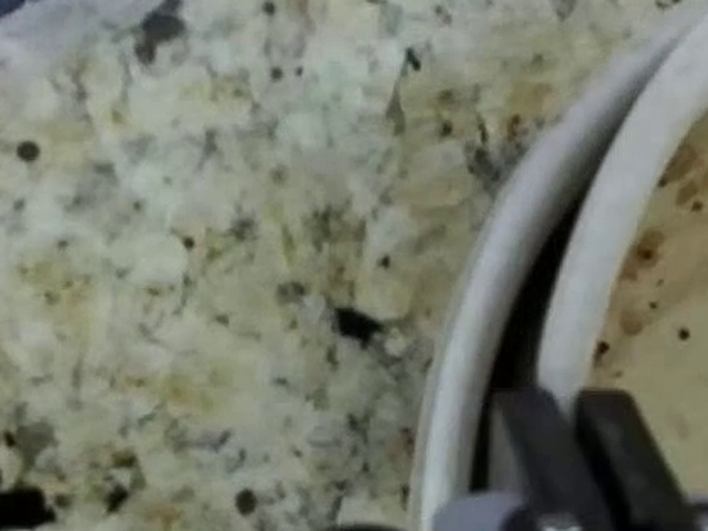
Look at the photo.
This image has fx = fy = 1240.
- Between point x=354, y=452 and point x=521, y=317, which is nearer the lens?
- Point x=521, y=317.
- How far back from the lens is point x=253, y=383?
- ~0.238 m.
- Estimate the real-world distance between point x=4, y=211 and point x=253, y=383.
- ~0.056 m.
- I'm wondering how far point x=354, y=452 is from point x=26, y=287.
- ~0.072 m.
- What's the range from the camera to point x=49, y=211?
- ~0.224 m.
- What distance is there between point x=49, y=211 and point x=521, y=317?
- ~0.092 m.
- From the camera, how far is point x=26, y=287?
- ~0.222 m.
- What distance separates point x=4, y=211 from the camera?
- ~0.221 m.
